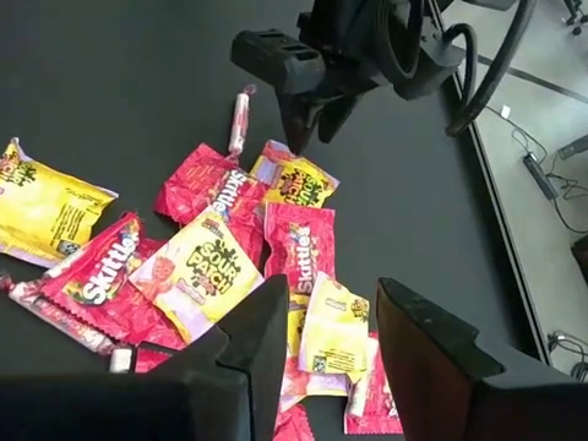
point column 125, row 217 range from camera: 28.1cm
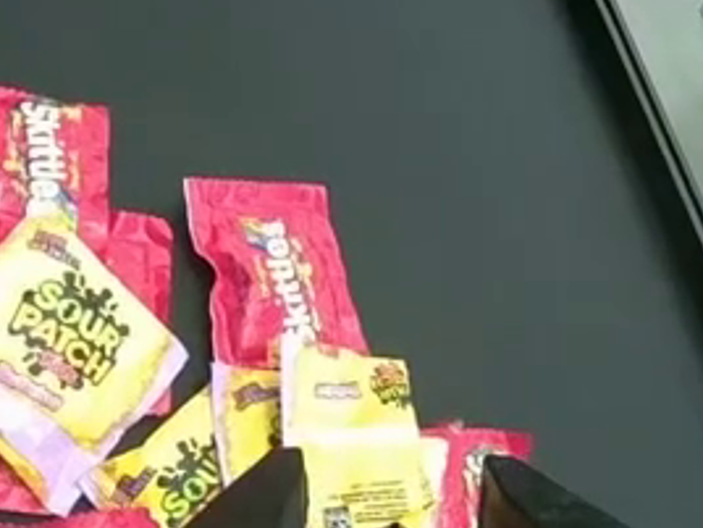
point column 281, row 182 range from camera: 39.2cm
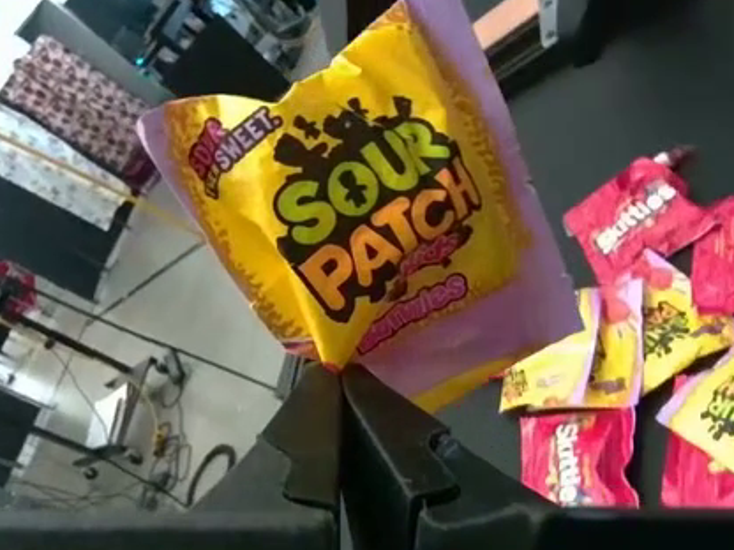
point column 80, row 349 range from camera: 289.3cm
